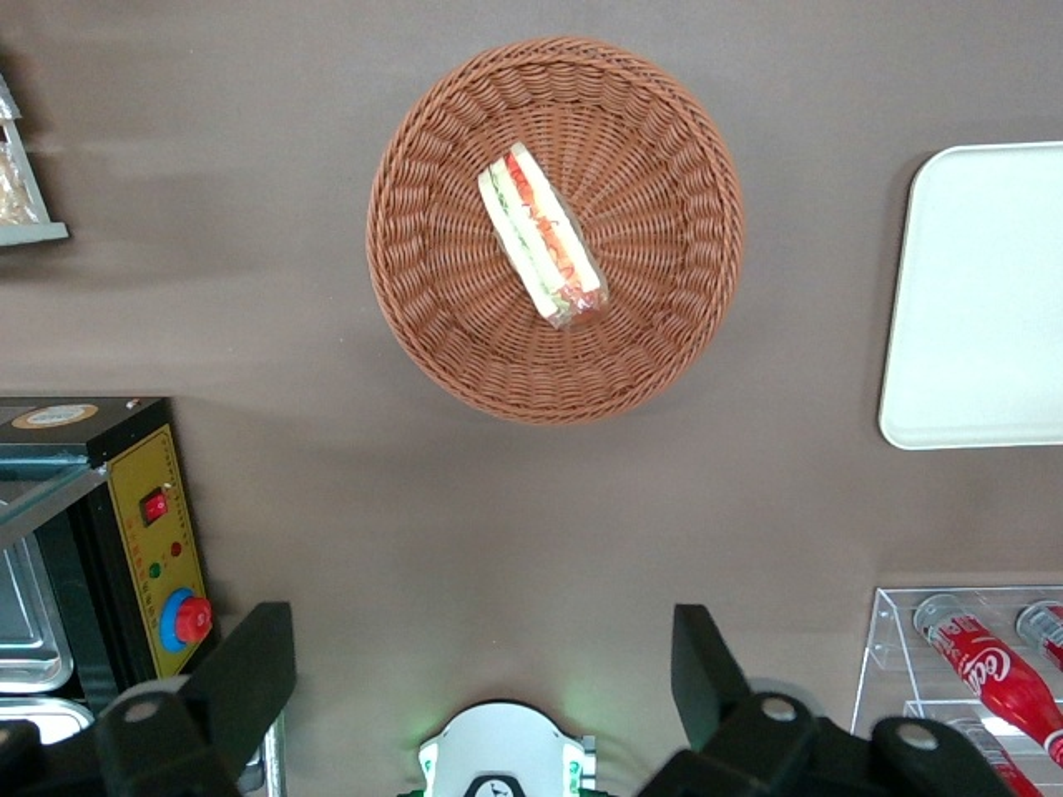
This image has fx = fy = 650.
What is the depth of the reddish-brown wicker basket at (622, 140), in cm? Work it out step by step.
Actual span ≈ 28.9 cm
Edges: (554, 39), (554, 422)
Span in pixels = 422 - 39 = 383 px
Distance from the camera = focal length × actual span / span in pixels = 650 × 28.9 / 383 = 49.0 cm
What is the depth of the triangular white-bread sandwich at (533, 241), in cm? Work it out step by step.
Actual span ≈ 5.3 cm
Edges: (507, 254), (574, 221)
Span in pixels = √((574 - 507)² + (254 - 221)²) = 75 px
Distance from the camera = focal length × actual span / span in pixels = 650 × 5.3 / 75 = 45.9 cm
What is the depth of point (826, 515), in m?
0.637
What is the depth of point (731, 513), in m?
0.638
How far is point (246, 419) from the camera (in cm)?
61.4
